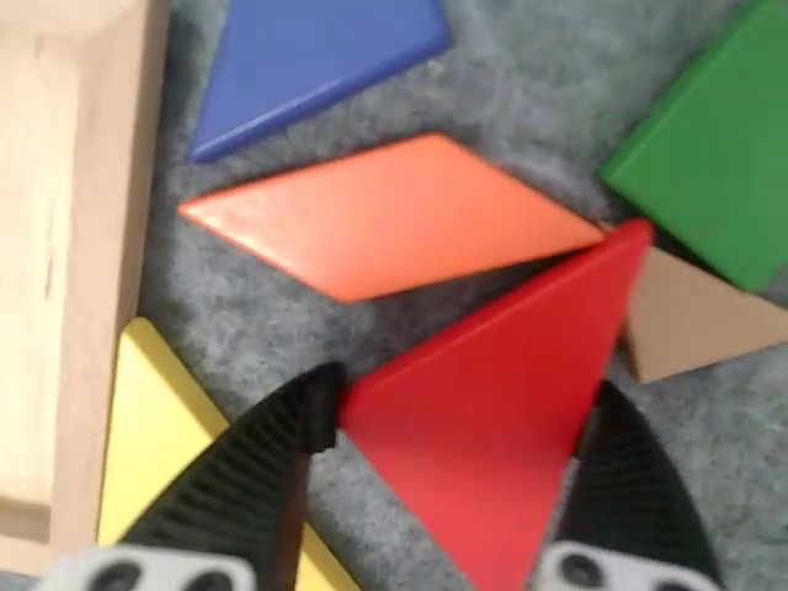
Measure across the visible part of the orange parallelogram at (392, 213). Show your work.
Physical size ≈ 2.6 cm
Endpoints: (377, 147), (410, 289)
Apparent size = √((410 - 377)² + (289 - 147)²) = 146 px
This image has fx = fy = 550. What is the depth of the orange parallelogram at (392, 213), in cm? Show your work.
Distance = focal length × physical size / apparent size = 550 × 2.6 / 146 = 9.8 cm
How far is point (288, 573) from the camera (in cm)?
8.5
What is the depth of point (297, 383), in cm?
11.2
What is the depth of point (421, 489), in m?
0.117
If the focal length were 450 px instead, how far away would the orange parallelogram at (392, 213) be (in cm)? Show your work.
Distance = focal length × physical size / apparent size = 450 × 2.6 / 146 = 8.0 cm
